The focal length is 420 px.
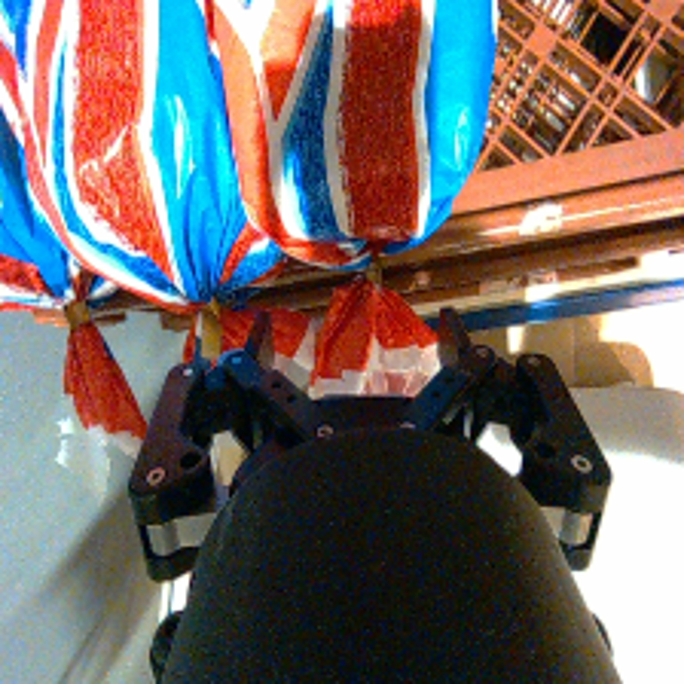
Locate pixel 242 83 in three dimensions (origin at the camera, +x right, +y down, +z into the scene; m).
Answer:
(-0.034, -0.068, 0.148)

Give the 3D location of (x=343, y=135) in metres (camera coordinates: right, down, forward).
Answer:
(0.002, -0.051, 0.140)

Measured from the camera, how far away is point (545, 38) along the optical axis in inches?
9.05

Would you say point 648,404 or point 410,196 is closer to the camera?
point 410,196

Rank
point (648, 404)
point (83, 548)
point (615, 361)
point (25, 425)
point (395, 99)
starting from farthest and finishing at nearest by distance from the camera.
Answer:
point (615, 361), point (83, 548), point (25, 425), point (648, 404), point (395, 99)

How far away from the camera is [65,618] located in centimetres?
45.7

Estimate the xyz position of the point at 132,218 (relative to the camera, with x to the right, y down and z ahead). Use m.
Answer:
(-0.075, -0.033, 0.153)

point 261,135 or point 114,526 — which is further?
point 114,526

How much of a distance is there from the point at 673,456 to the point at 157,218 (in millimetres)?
251

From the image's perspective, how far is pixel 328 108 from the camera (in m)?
0.14

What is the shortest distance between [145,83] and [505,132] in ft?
0.63

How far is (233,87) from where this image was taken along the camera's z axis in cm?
15.0

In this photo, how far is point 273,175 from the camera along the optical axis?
148mm

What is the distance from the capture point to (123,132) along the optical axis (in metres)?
0.14

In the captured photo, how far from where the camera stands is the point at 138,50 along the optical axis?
0.14 metres

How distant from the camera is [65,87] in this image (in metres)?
0.14

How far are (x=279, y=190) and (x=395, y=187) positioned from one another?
0.135 ft

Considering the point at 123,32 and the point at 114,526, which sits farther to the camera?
the point at 114,526

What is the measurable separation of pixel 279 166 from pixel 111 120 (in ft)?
0.19

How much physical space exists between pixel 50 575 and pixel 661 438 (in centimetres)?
52.7

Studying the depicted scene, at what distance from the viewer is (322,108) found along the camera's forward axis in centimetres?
14.0

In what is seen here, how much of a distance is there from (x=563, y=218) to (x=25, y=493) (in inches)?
18.16

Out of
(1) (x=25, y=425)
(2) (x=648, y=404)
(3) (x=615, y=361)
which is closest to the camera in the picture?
(2) (x=648, y=404)
